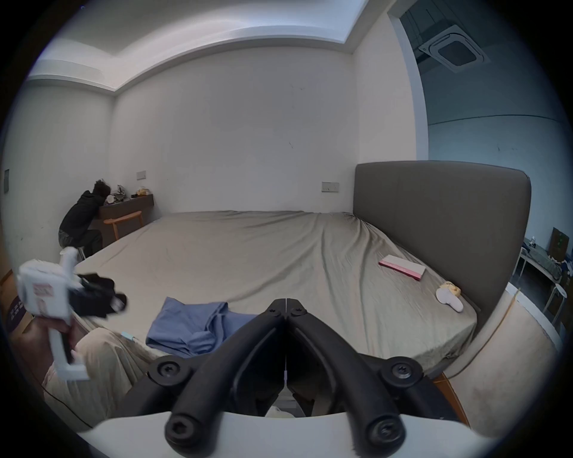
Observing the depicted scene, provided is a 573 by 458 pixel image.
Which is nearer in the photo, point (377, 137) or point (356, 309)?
point (356, 309)

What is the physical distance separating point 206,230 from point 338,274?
907mm

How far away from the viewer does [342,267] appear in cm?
68.6

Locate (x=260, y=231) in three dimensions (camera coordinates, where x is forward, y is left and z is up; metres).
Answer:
(1.099, 0.173, -0.017)

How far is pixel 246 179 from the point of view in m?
1.56

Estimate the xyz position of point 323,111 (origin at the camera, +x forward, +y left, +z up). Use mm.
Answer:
(1362, -353, 1138)

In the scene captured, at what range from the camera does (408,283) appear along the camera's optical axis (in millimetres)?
534

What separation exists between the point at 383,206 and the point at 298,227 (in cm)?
62.4

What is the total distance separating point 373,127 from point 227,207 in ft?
5.13

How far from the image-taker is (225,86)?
124.1 cm

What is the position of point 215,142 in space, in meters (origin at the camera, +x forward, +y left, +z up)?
(1.433, 0.706, 0.855)

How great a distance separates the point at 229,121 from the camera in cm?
137.3

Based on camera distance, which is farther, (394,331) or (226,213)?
(226,213)

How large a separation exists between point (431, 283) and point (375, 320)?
1.207 ft

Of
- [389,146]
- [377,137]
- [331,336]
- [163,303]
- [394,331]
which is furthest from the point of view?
[377,137]

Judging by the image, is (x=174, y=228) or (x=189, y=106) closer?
(x=174, y=228)

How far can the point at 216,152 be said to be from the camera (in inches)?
57.78

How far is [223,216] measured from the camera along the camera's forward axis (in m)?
1.45

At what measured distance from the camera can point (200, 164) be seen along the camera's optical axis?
1.50 metres

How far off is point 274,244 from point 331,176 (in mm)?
1018

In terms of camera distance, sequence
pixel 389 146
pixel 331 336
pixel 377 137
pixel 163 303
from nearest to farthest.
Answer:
1. pixel 331 336
2. pixel 163 303
3. pixel 389 146
4. pixel 377 137

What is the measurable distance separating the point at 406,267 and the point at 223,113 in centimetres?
189.3

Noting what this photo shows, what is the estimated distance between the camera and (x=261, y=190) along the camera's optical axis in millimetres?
1602
